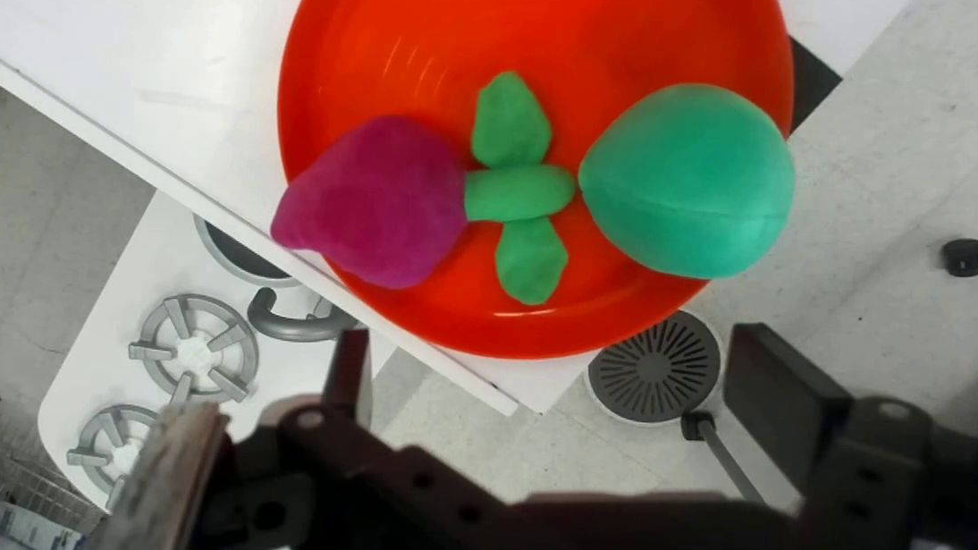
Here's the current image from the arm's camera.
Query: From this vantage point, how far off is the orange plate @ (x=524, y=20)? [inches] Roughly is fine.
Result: roughly 10 in
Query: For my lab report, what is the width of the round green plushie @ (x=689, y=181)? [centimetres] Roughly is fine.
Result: roughly 6 cm
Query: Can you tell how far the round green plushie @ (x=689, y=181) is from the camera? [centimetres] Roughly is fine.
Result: roughly 20 cm
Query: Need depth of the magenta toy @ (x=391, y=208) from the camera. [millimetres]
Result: roughly 224 mm
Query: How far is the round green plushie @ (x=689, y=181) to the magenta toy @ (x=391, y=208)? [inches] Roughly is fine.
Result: roughly 4 in
